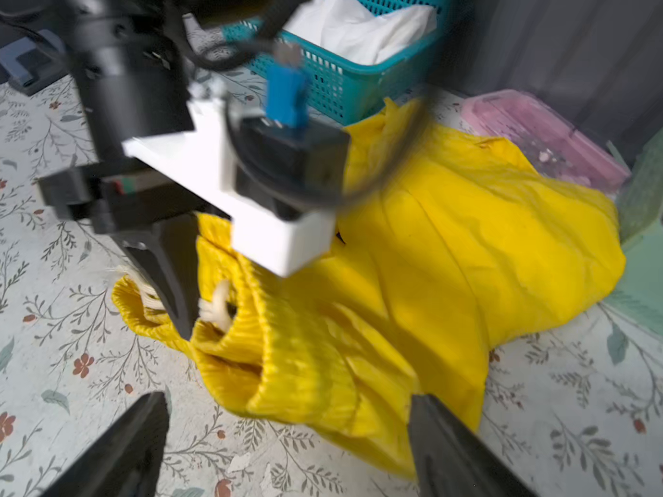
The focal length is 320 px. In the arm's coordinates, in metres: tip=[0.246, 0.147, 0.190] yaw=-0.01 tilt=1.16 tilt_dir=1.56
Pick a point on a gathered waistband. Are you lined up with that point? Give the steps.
Gathered waistband: pixel (293, 343)
Going straight down, the gripper lands at: (289, 473)
Error right in the image ~ 0.000 m
Error up in the image ~ 0.026 m
Image right, in the arm's axes = (cos(yaw), sin(yaw)) = (cos(-0.01), sin(-0.01)) = (1.000, -0.010)
Image up, in the arm's axes = (-sin(yaw), cos(yaw)) = (0.010, 1.000)
Move = error right * image right + error up * image up = 0.000 * (1.000, -0.010) + 0.026 * (0.010, 1.000) = (0.000, 0.026) m
Target = tip + move = (0.246, 0.147) + (0.000, 0.026) = (0.246, 0.173) m
Distance to move = sqrt(0.000**2 + 0.026**2) = 0.026 m
Lined up (within 0.02 m)? 0.026 >= 0.02, so no
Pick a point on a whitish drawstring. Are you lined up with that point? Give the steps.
Whitish drawstring: pixel (220, 303)
Going straight down, the gripper lands at: (289, 473)
Error right in the image ~ -0.036 m
Error up in the image ~ 0.052 m
Image right, in the arm's axes = (cos(yaw), sin(yaw)) = (cos(-0.01), sin(-0.01)) = (1.000, -0.010)
Image up, in the arm's axes = (-sin(yaw), cos(yaw)) = (0.010, 1.000)
Move = error right * image right + error up * image up = -0.036 * (1.000, -0.010) + 0.052 * (0.010, 1.000) = (-0.035, 0.052) m
Target = tip + move = (0.246, 0.147) + (-0.035, 0.052) = (0.211, 0.199) m
Distance to move = sqrt((-0.035)**2 + 0.052**2) = 0.063 m
Lined up (within 0.02 m)? 0.063 >= 0.02, so no
